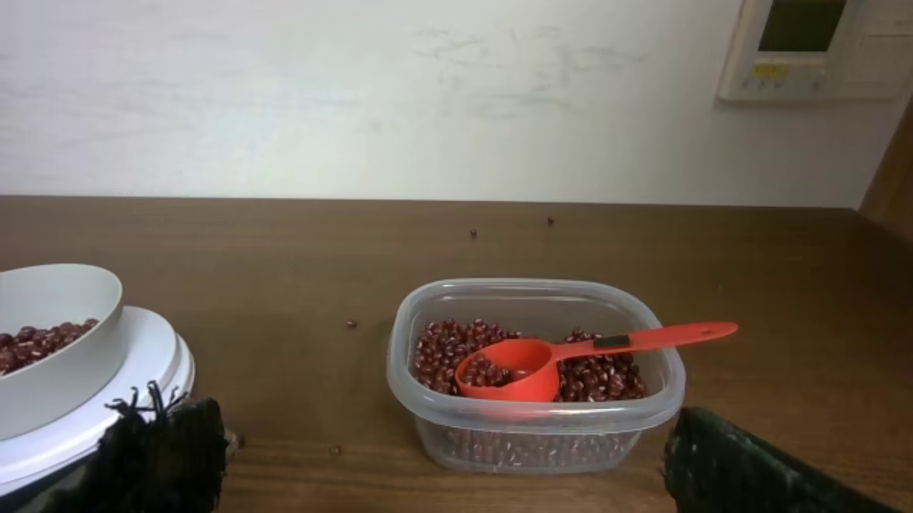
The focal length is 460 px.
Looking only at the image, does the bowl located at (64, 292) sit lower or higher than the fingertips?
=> higher
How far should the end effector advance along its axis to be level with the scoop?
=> approximately 158 millimetres
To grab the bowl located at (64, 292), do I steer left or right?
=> left
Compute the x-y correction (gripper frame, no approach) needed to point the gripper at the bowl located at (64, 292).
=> left by 258 millimetres and down by 77 millimetres
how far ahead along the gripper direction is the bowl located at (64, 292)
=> approximately 192 millimetres
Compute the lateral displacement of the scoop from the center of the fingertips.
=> right by 42 millimetres
